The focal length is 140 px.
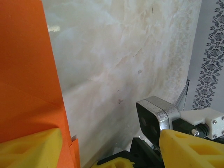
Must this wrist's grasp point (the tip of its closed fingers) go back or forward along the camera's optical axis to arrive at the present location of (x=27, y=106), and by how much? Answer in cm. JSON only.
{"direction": "back", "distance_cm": 2.0}

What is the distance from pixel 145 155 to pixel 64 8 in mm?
147

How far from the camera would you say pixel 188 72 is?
608mm

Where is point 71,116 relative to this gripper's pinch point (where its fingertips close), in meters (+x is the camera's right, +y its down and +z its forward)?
(-0.030, -0.010, 0.013)

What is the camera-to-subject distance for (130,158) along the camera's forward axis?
13.8 cm

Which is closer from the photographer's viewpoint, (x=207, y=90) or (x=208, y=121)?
(x=208, y=121)

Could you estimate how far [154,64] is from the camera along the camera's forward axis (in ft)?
0.730

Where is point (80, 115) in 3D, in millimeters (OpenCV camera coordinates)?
(-24, 25, 113)

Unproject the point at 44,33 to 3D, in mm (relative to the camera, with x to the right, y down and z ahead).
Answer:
(-35, -28, 73)

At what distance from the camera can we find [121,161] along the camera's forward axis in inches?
5.32

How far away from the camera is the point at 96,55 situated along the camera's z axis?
0.113 metres

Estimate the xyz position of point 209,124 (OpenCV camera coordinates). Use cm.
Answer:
(9.1, 3.6, 12.4)

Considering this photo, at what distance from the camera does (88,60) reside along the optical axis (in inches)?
4.20

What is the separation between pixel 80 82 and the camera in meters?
0.105

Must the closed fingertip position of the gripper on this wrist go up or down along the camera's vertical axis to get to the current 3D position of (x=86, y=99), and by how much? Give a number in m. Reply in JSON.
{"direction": "up", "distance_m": 0.022}

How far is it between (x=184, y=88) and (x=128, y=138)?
459 millimetres

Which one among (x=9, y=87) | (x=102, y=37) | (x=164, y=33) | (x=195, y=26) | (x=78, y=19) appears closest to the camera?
(x=9, y=87)

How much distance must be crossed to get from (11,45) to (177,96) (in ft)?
1.653

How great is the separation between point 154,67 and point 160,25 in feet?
0.210

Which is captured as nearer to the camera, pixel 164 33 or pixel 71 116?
pixel 71 116

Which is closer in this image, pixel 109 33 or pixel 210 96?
pixel 109 33

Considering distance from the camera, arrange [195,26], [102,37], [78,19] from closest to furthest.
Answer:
[78,19] < [102,37] < [195,26]

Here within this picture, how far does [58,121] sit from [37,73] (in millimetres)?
35

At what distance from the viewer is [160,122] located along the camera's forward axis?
10.9 cm

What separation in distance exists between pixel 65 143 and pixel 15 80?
5.9 cm

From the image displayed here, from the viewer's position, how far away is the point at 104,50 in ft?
0.392

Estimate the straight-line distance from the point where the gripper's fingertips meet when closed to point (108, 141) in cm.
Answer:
7.6
